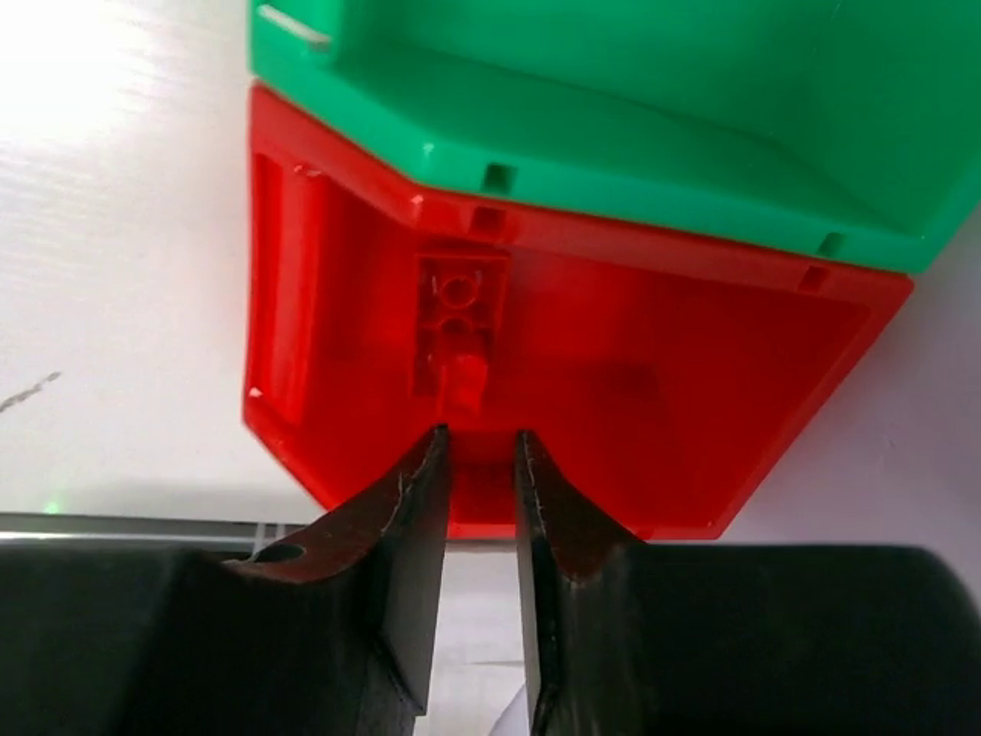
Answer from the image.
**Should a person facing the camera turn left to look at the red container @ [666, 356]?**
yes

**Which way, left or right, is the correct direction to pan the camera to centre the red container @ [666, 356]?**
right

